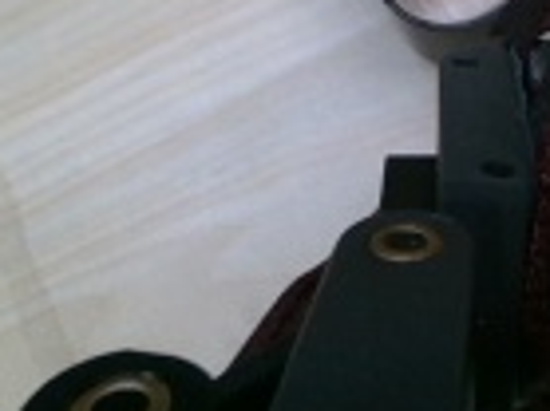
If you stretched a string from the point at 25,1 straight to the point at 334,187, how long would it be?
A. 0.06 meters
B. 0.11 meters
B.
How far is the point at 409,365 from where the picture was taken?
A. 0.06 meters
B. 0.02 meters
C. 0.04 meters
A.
Tell me which of the point at 453,254 and the point at 219,88 sits nearer to the lens.
A. the point at 219,88
B. the point at 453,254
B.
I need to know: is the point at 17,314 over 0.4 meters from the camera?
A. No
B. Yes
A.
I'd like the distance from the camera to the point at 25,1.
A. 0.12 meters
B. 0.58 meters
C. 1.27 meters
D. 0.27 meters
D.
